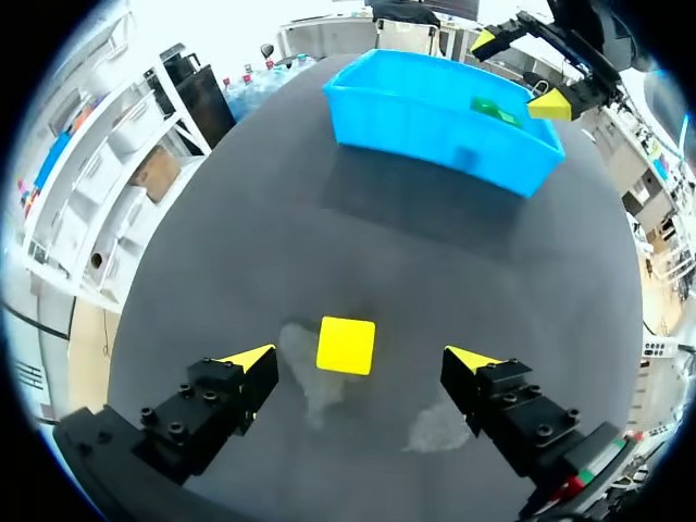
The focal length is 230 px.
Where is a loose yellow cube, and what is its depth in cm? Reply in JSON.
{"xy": [345, 344], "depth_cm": 12.2}
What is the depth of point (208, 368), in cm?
6.5
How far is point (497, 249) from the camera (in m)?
0.172
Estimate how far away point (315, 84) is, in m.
0.309
